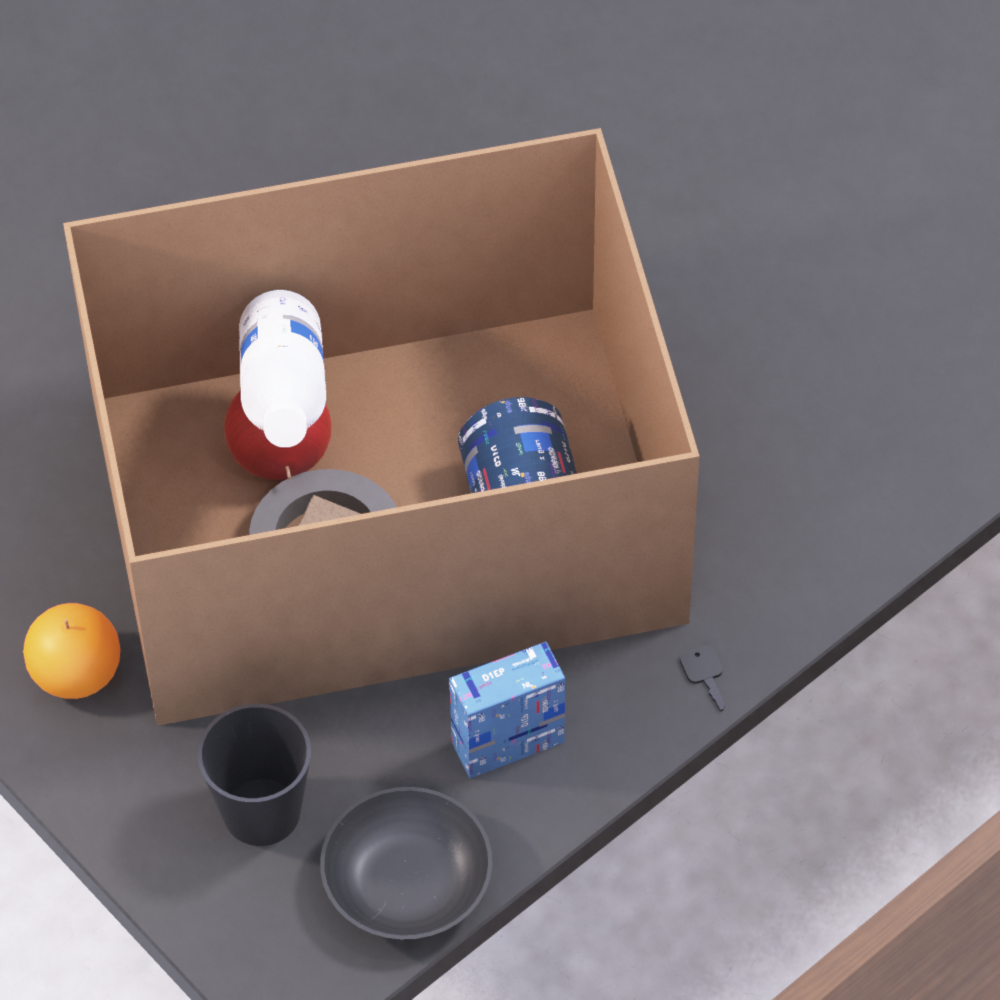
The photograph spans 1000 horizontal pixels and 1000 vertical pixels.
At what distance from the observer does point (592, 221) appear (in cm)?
288.0

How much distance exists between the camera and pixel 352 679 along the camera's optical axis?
277.7cm

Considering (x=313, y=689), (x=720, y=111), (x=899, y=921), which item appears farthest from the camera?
(x=720, y=111)

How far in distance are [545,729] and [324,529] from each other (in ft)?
0.806

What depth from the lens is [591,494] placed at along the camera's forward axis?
2.643 meters

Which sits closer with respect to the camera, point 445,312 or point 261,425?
point 261,425

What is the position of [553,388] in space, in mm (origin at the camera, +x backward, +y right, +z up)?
(-2932, 41, 86)

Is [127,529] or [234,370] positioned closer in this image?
[127,529]

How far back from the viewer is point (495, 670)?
2.687 metres

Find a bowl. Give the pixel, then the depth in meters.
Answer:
[406, 863], 2.702 meters

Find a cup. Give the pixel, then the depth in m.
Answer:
(256,771), 2.734 m

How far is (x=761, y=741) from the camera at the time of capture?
3.670 m

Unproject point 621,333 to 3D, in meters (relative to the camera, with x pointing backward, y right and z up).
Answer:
(-2.852, 0.091, 0.125)

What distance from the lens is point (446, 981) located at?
353.1cm

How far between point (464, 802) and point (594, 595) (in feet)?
0.581

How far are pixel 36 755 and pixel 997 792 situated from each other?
120.0 centimetres

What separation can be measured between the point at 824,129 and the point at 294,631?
67.8 cm

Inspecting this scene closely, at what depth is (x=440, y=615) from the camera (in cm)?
273.1

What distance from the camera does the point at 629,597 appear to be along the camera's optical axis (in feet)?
9.078
